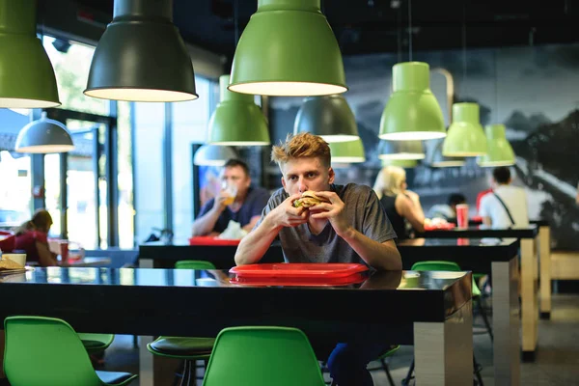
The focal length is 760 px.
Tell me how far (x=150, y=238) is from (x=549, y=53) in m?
7.40

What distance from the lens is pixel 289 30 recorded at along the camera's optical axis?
121 inches

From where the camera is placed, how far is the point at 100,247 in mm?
9883

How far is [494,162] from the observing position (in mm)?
9961

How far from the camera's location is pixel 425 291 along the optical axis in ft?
7.60

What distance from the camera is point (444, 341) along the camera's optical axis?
2.31m

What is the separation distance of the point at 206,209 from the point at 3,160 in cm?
278

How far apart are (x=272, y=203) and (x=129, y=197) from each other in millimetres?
7624

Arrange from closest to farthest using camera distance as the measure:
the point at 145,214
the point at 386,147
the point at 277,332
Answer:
the point at 277,332
the point at 386,147
the point at 145,214

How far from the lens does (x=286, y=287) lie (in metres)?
2.48

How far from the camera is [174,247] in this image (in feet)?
17.7

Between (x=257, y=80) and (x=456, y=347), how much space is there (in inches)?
51.0

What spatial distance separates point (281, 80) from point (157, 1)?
76cm

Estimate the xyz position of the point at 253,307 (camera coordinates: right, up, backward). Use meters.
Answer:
(-0.12, -0.37, -2.50)

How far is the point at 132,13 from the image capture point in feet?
11.0

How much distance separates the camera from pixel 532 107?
1212 centimetres

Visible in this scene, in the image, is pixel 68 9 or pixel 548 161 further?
pixel 548 161

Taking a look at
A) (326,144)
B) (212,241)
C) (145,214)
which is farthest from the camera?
(145,214)

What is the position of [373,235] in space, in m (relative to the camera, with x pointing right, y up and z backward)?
(0.37, -0.19, -3.33)

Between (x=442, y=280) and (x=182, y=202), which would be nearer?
(x=442, y=280)

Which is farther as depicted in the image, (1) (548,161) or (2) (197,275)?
(1) (548,161)

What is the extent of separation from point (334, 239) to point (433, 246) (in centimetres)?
178

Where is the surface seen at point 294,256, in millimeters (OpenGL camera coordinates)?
(24, -287, -3459)
